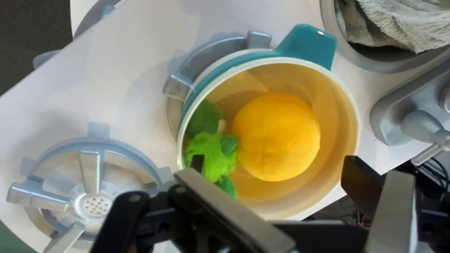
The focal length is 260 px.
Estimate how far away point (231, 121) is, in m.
0.192
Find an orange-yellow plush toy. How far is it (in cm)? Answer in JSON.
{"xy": [275, 129], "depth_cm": 17.0}
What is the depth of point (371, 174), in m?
0.135
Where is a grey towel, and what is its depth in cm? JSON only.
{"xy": [405, 24], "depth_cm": 21.8}
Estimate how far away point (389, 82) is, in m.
0.256
